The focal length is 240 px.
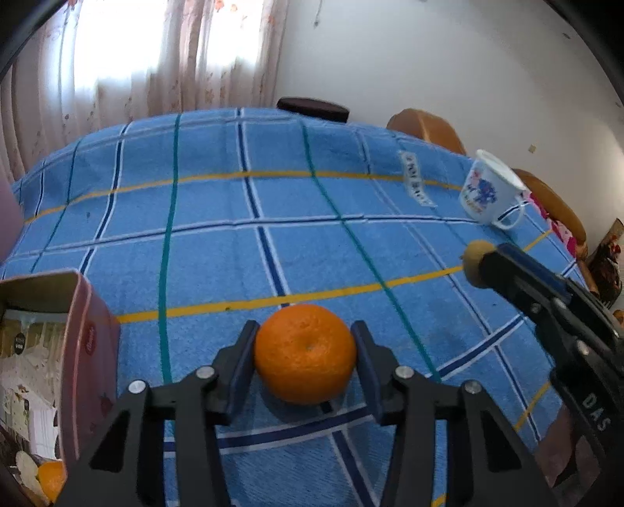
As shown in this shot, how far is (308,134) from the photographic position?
259 mm

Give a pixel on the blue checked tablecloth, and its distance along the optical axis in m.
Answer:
[242,241], 0.180 m

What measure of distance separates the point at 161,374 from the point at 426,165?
0.403 meters

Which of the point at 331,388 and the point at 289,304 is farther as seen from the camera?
the point at 289,304

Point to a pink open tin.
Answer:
[84,351]

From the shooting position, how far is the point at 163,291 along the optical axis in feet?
0.451

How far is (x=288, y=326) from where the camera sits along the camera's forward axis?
0.097 m

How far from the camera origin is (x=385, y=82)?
5.451ft

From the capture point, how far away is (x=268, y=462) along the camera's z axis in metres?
0.085

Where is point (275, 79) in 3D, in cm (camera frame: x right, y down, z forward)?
(-28.0, -177.1, 173.7)

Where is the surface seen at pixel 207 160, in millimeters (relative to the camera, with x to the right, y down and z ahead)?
(-108, -118, 231)

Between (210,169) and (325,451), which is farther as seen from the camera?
(210,169)

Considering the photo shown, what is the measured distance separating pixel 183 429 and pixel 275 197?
21.1cm

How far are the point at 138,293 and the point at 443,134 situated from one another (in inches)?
57.32

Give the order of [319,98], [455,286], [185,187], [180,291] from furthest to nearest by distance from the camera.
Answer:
[319,98]
[185,187]
[455,286]
[180,291]

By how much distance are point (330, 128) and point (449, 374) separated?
0.958 feet

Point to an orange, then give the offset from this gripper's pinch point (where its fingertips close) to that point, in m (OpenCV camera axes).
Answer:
(305, 352), offset (0.000, -0.001, -0.041)

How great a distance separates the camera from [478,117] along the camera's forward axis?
5.224ft

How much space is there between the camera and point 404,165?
0.981 feet

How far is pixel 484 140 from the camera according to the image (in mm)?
1739
